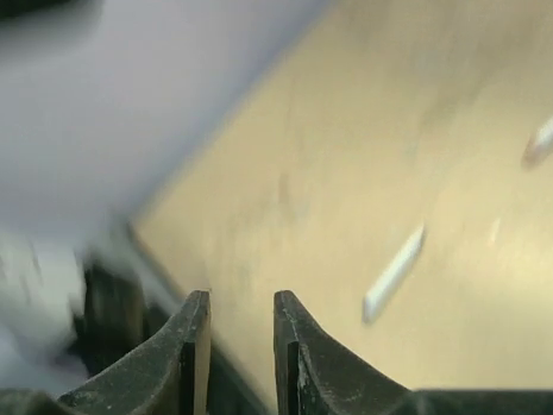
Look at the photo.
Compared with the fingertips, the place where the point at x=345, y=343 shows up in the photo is lower.
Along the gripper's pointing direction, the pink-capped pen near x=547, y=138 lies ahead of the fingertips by 25 centimetres.
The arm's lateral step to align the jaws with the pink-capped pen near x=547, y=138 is 25 centimetres right.
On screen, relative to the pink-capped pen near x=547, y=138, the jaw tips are lower.
